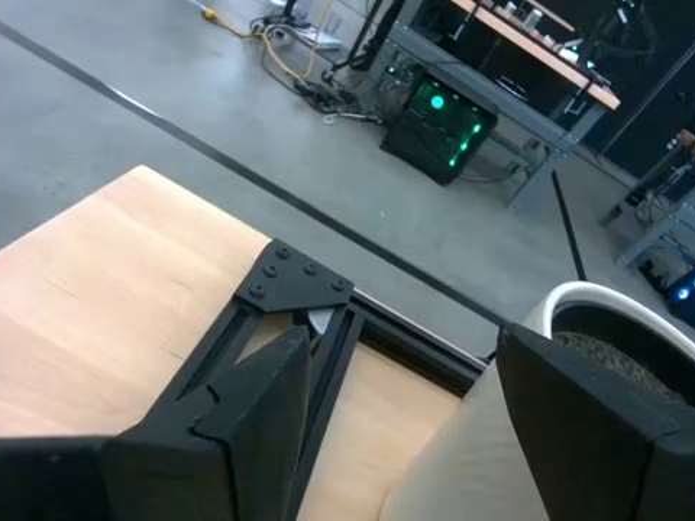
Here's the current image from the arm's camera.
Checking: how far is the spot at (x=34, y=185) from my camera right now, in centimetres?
Roughly 136.9 centimetres from the viewpoint.
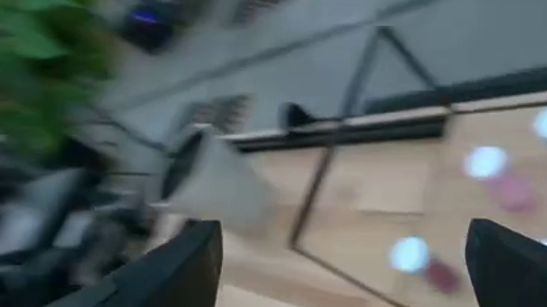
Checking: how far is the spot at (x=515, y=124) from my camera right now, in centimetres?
Roughly 38.2 centimetres from the viewpoint.
